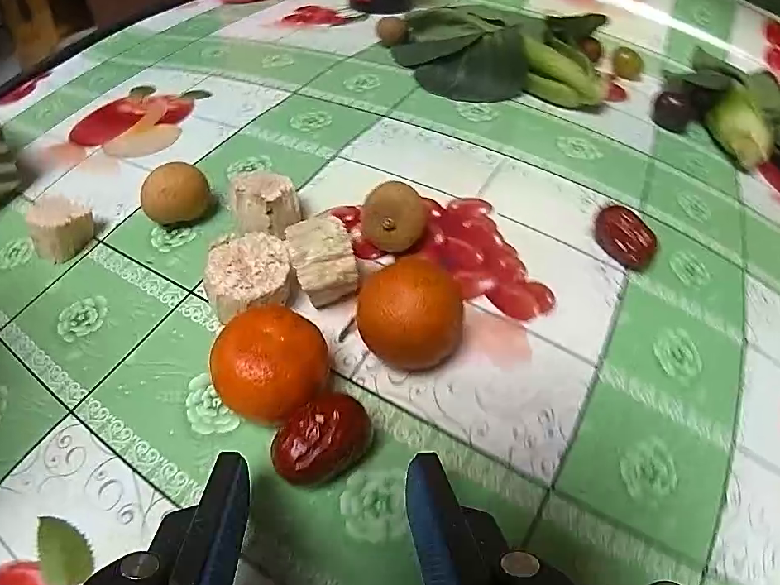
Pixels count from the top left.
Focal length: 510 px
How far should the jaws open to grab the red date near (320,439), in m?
0.028 m.
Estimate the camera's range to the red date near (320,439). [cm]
12.4 cm.
